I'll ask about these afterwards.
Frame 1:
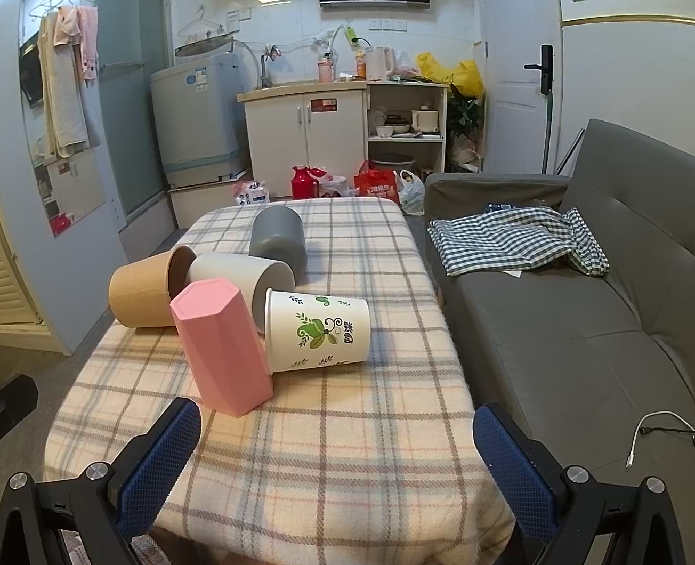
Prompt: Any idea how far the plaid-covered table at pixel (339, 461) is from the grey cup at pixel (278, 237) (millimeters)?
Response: 242 millimeters

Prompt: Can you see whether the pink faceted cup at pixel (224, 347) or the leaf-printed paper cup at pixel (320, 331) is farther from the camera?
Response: the leaf-printed paper cup

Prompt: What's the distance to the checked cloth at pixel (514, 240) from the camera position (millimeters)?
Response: 823 millimeters

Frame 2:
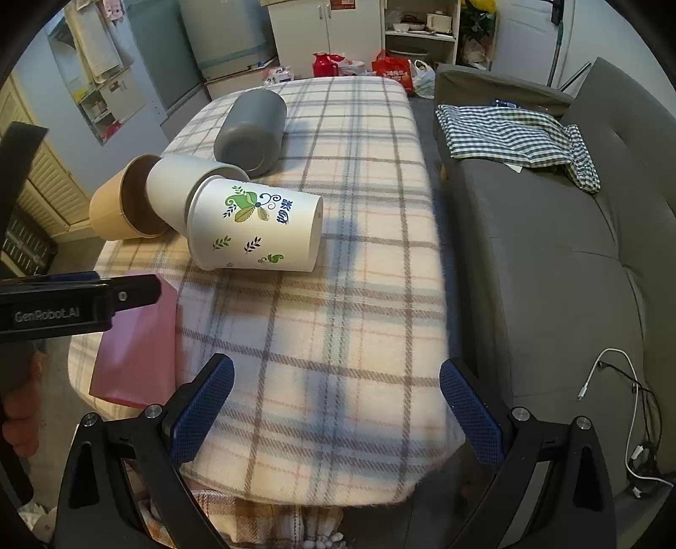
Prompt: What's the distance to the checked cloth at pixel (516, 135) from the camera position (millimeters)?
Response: 518 millimeters

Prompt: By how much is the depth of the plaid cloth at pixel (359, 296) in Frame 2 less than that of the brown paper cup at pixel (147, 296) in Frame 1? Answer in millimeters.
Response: 102 millimeters

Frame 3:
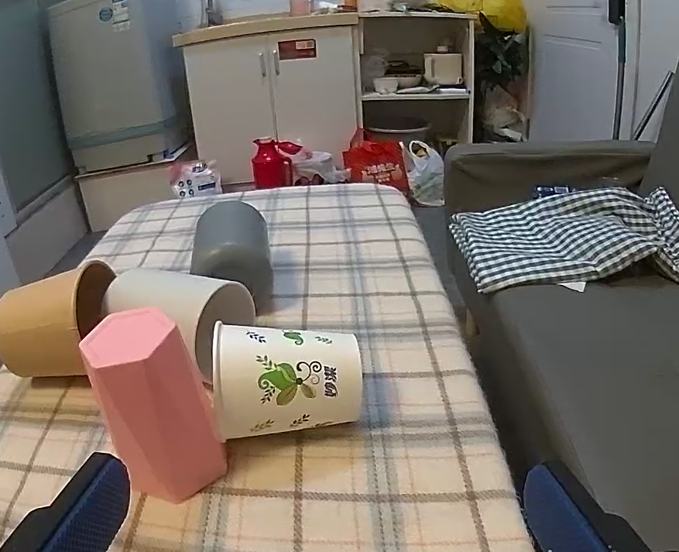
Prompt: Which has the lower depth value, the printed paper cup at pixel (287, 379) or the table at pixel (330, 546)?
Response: the table

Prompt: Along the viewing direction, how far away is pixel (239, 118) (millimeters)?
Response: 1868 millimeters

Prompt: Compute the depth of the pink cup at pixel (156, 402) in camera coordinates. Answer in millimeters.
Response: 208 millimeters

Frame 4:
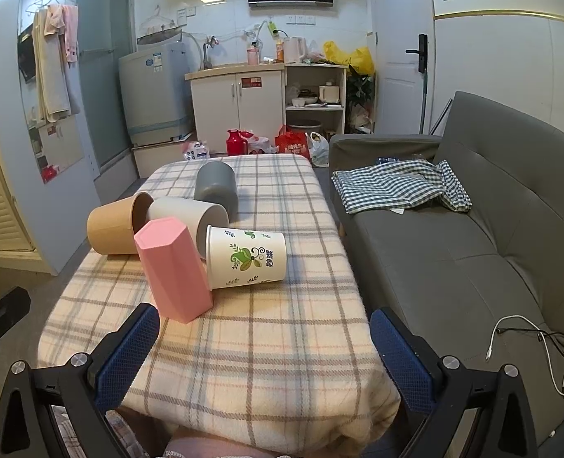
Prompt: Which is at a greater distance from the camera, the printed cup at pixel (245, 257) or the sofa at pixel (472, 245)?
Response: the sofa

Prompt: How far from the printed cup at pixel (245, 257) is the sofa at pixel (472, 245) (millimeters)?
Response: 740 millimeters

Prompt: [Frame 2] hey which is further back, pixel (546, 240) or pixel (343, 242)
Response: pixel (546, 240)

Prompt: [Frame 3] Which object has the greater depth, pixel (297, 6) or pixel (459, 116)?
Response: pixel (459, 116)

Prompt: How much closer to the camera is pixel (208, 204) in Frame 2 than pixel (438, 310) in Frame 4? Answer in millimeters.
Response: 319 millimeters

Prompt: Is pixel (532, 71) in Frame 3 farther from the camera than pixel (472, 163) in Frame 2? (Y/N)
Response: Y

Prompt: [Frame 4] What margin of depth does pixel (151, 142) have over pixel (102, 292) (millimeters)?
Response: 1475 millimeters

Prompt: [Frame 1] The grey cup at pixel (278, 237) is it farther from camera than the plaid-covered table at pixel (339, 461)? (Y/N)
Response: Y

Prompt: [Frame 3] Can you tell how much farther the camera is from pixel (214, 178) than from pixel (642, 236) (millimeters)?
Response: 1061 millimeters

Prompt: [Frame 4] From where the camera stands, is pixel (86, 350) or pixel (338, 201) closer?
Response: pixel (86, 350)

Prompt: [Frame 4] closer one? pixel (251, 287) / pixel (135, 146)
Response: pixel (251, 287)

